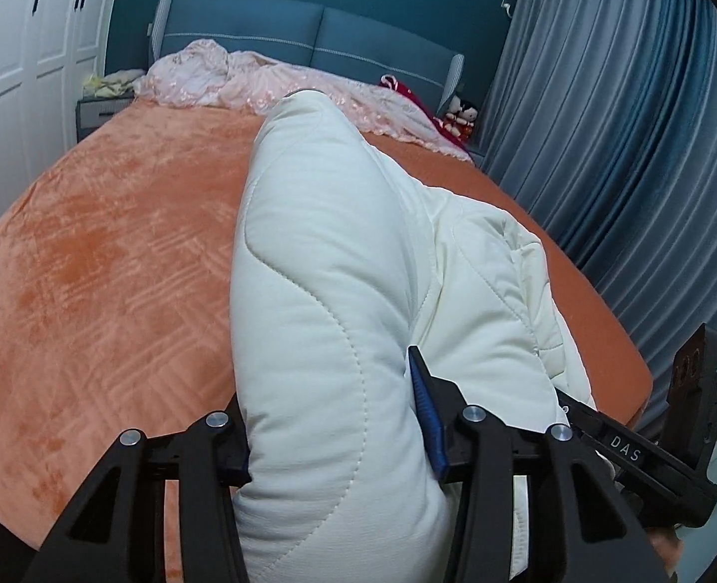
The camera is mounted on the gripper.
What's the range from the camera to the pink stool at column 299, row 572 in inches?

There isn't a pink stool in this view.

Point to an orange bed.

column 94, row 264

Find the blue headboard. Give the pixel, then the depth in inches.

column 314, row 29, 50.2 inches

